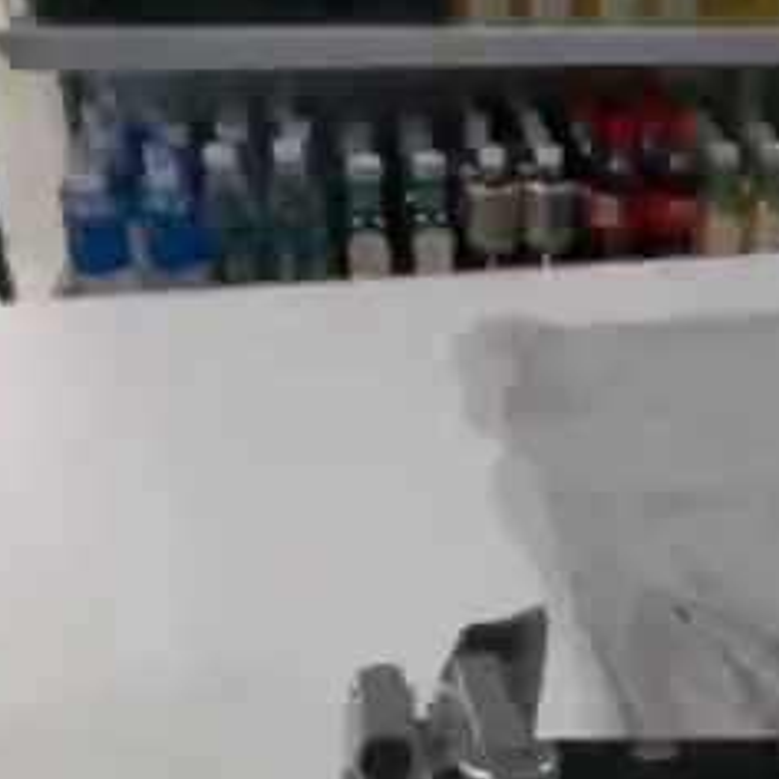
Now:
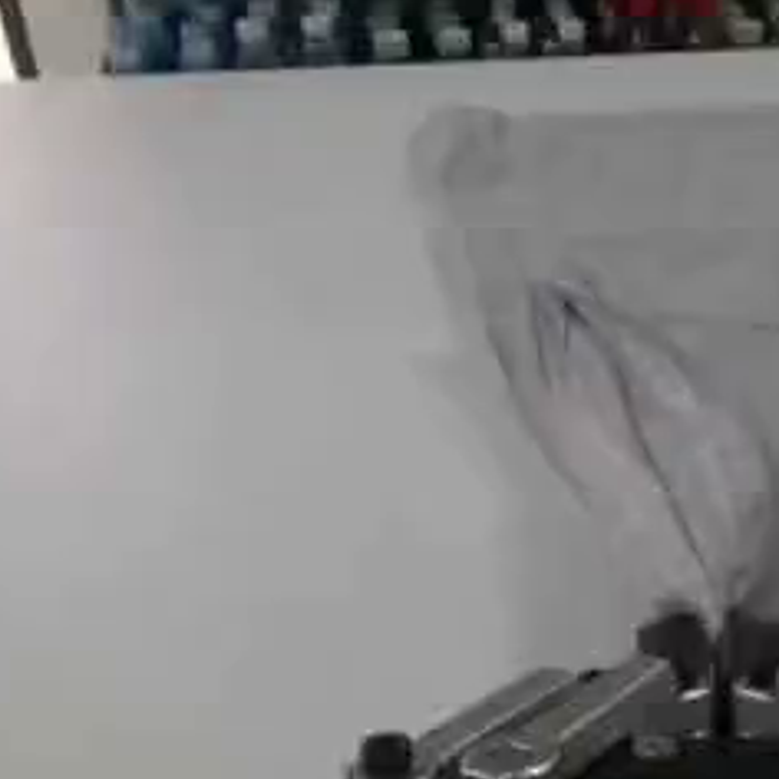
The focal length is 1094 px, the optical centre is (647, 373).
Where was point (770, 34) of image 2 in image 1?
[748, 159]
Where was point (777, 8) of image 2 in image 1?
[752, 130]
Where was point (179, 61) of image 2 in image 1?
[143, 186]
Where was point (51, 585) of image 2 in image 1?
out of view
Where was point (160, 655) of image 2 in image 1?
out of view
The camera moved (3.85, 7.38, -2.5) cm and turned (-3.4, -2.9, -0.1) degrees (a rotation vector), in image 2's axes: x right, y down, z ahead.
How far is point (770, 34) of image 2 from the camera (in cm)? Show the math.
Same point in image 1: (748, 159)
Lens distortion: small
Corrected for the turn = (748, 159) rotated by (3.4, 2.9, 0.1) degrees = (806, 89)
Disparity in y = 89 - 34 = 55 px
Pixels from centre = 89 - 373 = -284 px
Depth = (focal length * move down - pixels from centre * move ahead) / disparity = (1094 * 7.38 - (-284) * (-2.5)) / 55 = (8073.72 - 710) / 55 = 7363.72 / 55 = 133.9 cm
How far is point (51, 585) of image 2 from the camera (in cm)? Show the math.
Same point in image 1: out of view, so can't triangulate
Depth by eye: about 21.6 cm
